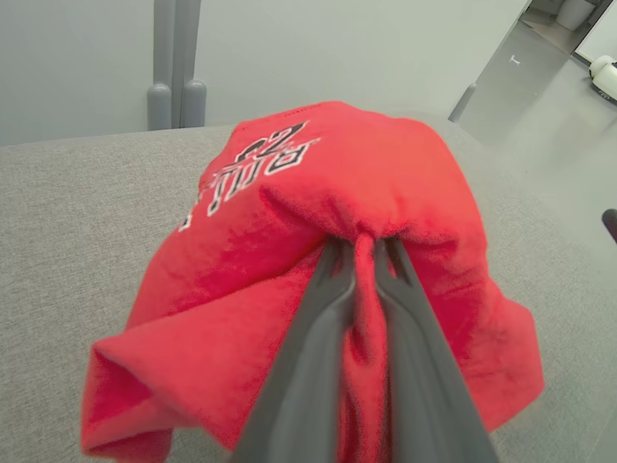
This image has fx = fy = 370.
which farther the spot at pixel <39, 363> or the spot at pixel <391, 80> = spot at pixel <391, 80>
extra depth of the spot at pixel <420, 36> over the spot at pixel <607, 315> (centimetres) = 44.6
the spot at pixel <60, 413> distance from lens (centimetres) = 21.4
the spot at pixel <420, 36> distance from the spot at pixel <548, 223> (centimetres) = 61.2
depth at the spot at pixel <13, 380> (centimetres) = 21.7
